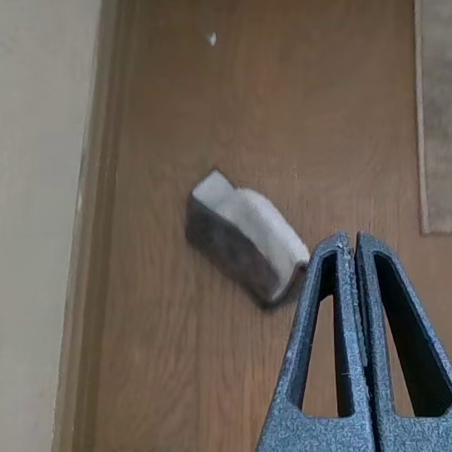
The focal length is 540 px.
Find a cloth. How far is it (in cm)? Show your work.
Location: (243, 234)
Edge pixels: (218, 268), (274, 205)
Apparent span = sqrt((274 - 218)**2 + (268 - 205)**2) = 84 px
Physical span ~ 10.3 cm
Depth = focal length * physical span / apparent span = 540 * 10.3 / 84 = 66.2 cm
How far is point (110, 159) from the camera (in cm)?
68.6
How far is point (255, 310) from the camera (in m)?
0.675
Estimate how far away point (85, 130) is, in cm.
63.0
